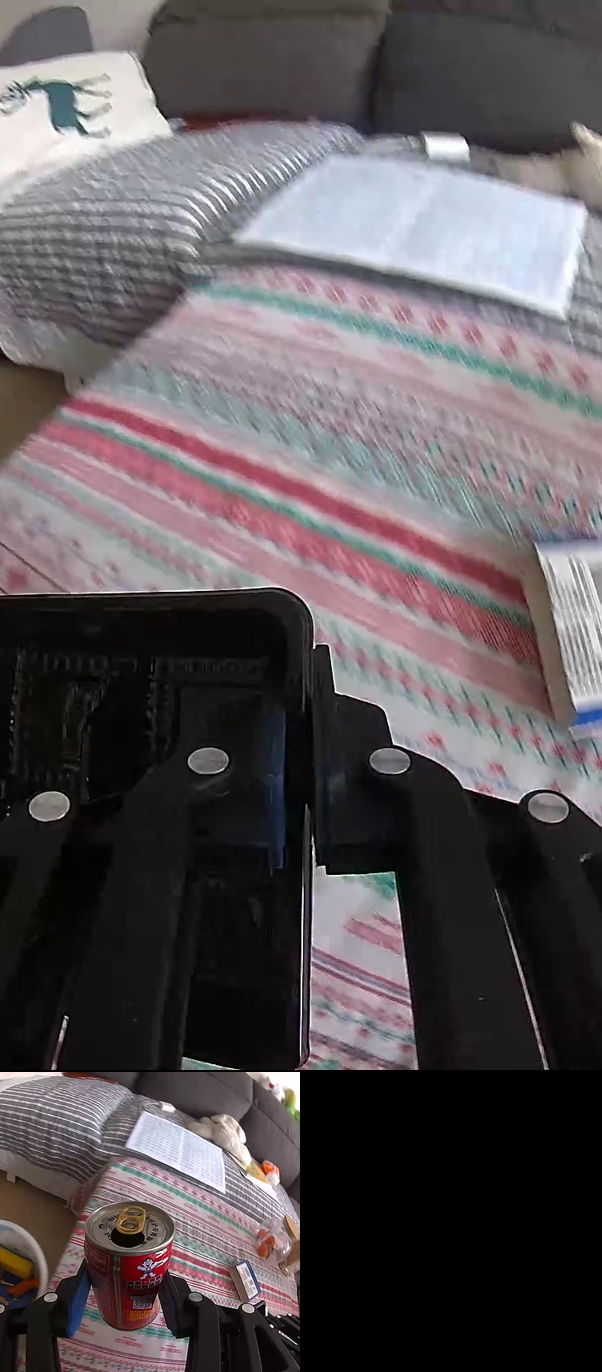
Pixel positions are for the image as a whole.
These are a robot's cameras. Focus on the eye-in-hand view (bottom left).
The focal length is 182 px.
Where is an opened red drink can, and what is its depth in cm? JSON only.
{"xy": [130, 1265], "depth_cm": 8.7}
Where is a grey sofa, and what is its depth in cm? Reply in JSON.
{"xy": [186, 1082], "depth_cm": 64.9}
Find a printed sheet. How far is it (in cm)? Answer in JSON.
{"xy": [180, 1150], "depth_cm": 45.8}
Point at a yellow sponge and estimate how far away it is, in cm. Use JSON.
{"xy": [12, 1262], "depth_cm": 29.4}
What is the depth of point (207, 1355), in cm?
4.4
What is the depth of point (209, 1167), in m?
0.46
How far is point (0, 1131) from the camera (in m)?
0.46
